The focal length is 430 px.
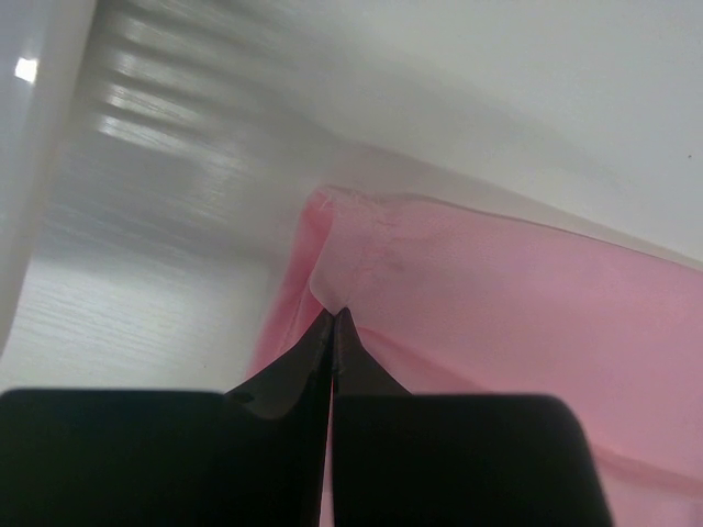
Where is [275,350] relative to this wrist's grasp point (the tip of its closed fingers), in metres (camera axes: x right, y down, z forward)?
(-0.025, 0.017, 0.025)

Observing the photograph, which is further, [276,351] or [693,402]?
[693,402]

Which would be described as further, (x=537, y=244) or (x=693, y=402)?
(x=693, y=402)

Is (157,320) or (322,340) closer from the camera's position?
(322,340)

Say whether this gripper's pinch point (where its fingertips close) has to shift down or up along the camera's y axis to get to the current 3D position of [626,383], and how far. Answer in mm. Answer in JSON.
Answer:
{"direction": "down", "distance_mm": 40}

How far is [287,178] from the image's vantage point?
0.157 meters

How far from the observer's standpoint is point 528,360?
19.5 centimetres

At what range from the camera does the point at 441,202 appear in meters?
0.169

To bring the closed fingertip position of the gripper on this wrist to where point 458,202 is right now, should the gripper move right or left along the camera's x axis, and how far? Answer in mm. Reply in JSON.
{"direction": "right", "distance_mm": 49}

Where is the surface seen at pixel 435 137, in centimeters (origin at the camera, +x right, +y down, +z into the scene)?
(3.2, -4.9, 16.2)

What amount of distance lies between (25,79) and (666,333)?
10.93 inches

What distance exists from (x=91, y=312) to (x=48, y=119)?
0.067 m

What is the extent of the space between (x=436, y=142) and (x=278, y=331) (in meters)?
0.096

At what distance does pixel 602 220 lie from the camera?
0.186m

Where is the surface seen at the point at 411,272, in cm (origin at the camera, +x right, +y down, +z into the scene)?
(2.4, 0.2, 17.3)

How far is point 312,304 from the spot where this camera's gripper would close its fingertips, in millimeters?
22

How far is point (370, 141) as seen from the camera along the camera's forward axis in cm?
15.8

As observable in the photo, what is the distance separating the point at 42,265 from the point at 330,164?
108 millimetres

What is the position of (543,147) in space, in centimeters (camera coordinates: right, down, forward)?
(7.7, -4.8, 17.1)

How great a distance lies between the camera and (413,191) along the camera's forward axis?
0.547 ft

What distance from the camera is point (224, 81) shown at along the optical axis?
14.4 cm

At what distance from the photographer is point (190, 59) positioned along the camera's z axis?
140 mm

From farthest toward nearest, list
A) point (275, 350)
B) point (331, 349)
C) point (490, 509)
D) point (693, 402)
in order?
point (693, 402), point (275, 350), point (331, 349), point (490, 509)

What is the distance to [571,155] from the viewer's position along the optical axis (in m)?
0.174

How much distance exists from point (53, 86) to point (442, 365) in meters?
0.176

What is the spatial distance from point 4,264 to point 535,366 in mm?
215

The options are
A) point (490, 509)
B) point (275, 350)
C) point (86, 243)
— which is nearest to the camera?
point (490, 509)
